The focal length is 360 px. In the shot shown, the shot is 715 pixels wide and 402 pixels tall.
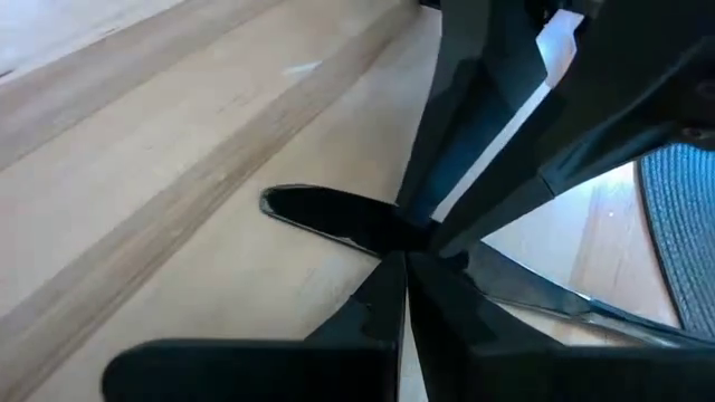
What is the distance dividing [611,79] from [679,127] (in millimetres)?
30

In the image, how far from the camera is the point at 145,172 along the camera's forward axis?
0.107m

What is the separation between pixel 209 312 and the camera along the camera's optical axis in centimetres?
9.6

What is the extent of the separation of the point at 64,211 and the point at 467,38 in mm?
126

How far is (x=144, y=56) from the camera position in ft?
0.407

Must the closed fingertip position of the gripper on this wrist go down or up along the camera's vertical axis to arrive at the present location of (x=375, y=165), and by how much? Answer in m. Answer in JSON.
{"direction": "up", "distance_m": 0.033}

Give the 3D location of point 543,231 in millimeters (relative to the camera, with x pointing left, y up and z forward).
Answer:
(-67, -10, 132)

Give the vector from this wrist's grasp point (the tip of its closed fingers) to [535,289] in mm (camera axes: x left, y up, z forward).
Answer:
(-48, -9, 10)

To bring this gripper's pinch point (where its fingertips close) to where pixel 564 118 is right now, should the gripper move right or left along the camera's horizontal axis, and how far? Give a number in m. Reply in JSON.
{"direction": "right", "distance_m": 0.042}

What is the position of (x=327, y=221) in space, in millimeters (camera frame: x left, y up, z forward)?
(10, -5, 114)

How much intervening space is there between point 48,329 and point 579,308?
0.153 meters

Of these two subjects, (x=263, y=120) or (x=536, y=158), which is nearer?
(x=536, y=158)

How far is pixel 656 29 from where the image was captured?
75mm

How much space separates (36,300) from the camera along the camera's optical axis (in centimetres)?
8.8

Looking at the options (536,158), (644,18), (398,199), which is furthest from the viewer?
(398,199)

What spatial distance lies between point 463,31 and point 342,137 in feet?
0.170

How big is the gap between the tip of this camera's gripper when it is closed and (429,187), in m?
0.028

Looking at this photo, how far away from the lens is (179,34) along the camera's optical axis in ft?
0.430

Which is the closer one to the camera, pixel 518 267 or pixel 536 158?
pixel 536 158

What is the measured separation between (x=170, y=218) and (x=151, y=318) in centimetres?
2.8

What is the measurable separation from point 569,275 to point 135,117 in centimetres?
15.5

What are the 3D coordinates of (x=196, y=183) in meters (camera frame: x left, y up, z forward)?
(0.050, 0.006, 0.110)

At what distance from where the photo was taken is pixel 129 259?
0.096 m

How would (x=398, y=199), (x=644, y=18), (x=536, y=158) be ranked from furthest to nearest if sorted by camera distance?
(x=398, y=199), (x=536, y=158), (x=644, y=18)

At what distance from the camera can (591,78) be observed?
0.086 meters

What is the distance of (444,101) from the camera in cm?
11.5

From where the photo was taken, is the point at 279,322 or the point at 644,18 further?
the point at 279,322
